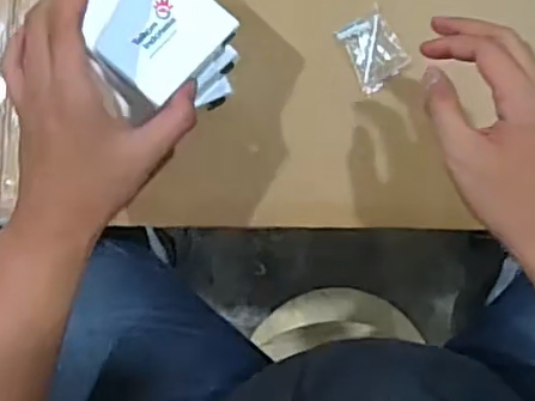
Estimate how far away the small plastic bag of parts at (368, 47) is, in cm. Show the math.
Edges: (345, 25), (383, 89)
Real size ≈ 6.1 cm
Apparent size = √((383 - 345)² + (89 - 25)²) = 74 px
Focal length ≈ 710 px
Distance from the camera = focal length × real size / apparent size = 710 × 6.1 / 74 = 58.5 cm
